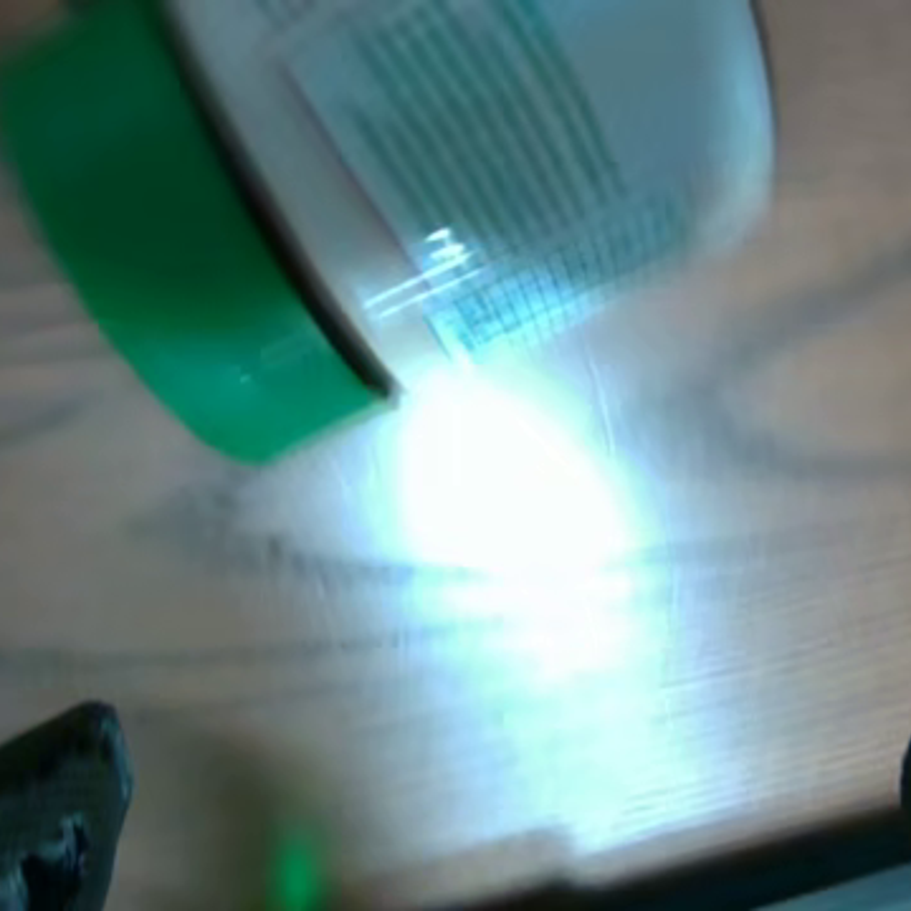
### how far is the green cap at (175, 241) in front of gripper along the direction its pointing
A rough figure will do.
About 0.02 m.

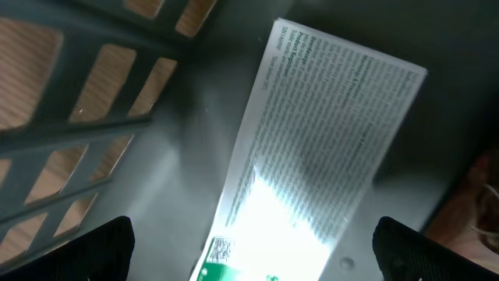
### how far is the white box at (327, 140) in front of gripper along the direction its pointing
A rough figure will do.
About 0.03 m.

